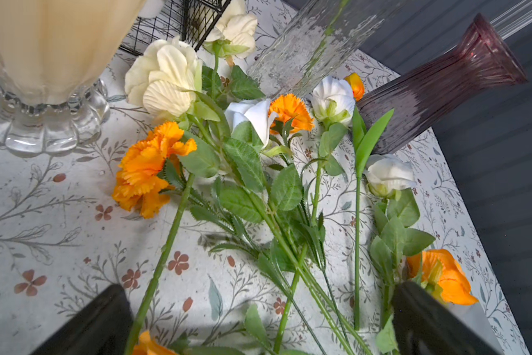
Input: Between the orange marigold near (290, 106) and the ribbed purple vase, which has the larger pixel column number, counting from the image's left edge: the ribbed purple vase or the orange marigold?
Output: the ribbed purple vase
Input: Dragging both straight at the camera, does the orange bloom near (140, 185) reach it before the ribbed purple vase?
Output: yes
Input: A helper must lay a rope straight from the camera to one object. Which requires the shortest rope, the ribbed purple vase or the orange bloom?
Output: the orange bloom
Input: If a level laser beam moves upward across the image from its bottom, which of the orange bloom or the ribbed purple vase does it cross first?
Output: the orange bloom
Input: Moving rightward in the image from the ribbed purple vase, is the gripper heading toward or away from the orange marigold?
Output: away from
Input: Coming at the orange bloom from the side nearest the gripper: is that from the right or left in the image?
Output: right
